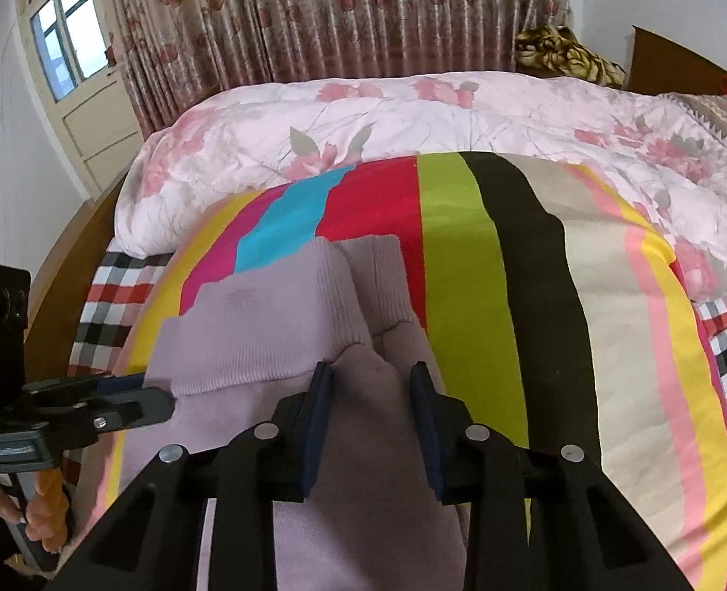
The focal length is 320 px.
farther one between the spot at pixel 576,391 and the spot at pixel 293,44 = The spot at pixel 293,44.
distance camera to the spot at pixel 503,120 = 0.437 m.
the spot at pixel 335,145 z distance from camera = 0.471 m.
the spot at pixel 313,256 distance from viewpoint = 0.178 m.
the spot at pixel 406,269 range from camera = 0.189 m.
the spot at pixel 624,224 ↔ the spot at pixel 503,120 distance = 0.341 m.
the spot at pixel 624,224 depth (from camera) = 0.189 m.
